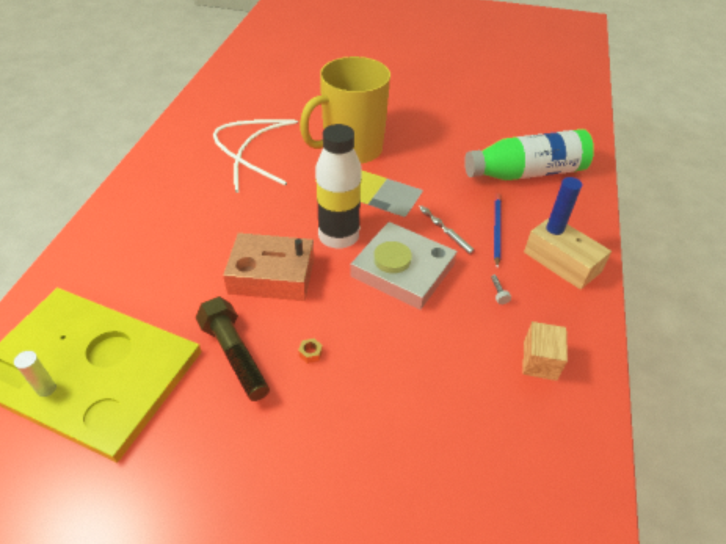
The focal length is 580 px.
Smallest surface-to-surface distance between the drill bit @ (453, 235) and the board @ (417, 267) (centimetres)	2.0 cm
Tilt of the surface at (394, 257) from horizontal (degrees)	0°
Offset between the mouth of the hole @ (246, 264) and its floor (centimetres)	1.4 cm
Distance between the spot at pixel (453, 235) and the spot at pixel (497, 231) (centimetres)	5.0 cm
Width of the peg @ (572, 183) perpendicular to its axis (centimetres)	1.9 cm
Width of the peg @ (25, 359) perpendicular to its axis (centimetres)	1.6 cm
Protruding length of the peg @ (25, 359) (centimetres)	4.3 cm
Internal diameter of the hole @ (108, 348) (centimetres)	4.0 cm
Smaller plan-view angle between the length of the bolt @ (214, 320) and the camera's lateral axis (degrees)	59°
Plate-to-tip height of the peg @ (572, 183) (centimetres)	5.9 cm
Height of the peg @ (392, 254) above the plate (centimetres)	0.8 cm
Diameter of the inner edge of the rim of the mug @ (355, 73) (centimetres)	7.7 cm
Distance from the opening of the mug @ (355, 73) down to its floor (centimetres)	9.5 cm
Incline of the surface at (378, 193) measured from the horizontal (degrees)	0°
